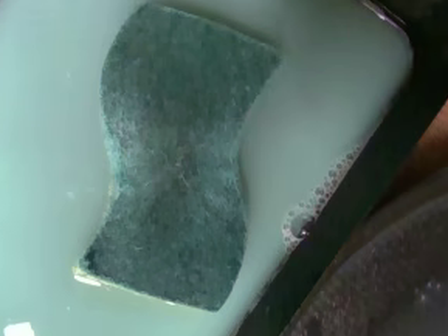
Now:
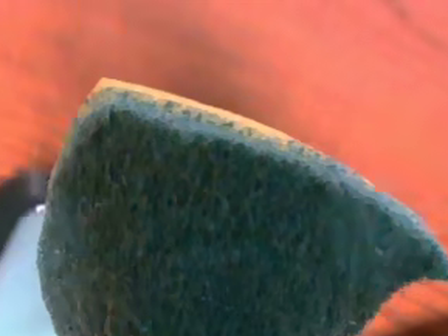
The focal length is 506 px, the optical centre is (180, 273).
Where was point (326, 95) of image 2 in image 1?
out of view
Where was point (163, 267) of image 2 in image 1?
moved
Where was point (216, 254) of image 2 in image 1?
moved
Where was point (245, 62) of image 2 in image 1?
out of view
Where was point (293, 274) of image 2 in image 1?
moved
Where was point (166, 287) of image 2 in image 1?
moved
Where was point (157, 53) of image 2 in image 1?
out of view
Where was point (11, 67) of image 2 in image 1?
out of view
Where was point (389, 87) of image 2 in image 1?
out of view
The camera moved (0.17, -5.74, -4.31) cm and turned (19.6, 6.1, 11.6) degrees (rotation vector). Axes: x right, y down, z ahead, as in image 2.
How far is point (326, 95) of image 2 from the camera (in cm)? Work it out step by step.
Same point in image 1: out of view, so can't triangulate
Depth by eye: about 34.2 cm
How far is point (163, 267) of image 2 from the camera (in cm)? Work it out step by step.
Same point in image 1: it moved, so can't triangulate
Depth by eye: about 7.0 cm
